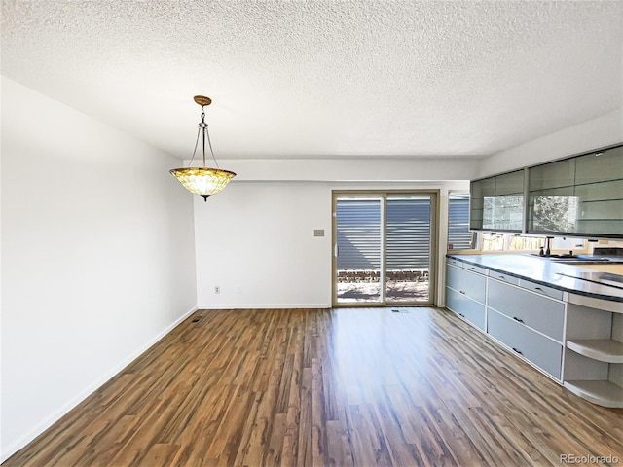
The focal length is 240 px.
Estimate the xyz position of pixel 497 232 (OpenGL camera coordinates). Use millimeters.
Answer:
(2610, 20, -3410)

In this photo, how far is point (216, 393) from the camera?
2.21 meters

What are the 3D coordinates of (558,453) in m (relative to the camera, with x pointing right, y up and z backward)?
(1.63, -1.46, -1.61)

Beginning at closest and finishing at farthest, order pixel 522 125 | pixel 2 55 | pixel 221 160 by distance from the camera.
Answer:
pixel 2 55
pixel 522 125
pixel 221 160

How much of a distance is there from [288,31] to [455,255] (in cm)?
401

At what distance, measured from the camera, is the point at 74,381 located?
6.76 feet

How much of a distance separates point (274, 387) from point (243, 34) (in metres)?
2.66

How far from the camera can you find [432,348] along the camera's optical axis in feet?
9.54

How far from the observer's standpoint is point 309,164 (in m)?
3.83

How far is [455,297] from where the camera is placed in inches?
155

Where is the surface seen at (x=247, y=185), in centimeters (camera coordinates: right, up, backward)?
(-109, 82, -417)

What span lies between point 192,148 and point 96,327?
2267 mm

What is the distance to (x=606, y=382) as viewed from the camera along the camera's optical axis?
2152 mm

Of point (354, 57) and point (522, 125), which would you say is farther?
point (522, 125)

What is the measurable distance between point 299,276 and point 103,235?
273 centimetres

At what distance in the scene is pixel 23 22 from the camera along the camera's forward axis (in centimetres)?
116

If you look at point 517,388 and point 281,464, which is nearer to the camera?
point 281,464

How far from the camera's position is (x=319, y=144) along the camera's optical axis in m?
3.07

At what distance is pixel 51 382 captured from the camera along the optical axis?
1.87 meters

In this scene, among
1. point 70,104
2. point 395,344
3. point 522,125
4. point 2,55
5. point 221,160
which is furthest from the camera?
point 221,160

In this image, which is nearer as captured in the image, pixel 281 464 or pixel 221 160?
pixel 281 464

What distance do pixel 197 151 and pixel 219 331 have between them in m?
2.58

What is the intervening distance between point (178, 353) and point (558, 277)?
4.23 meters
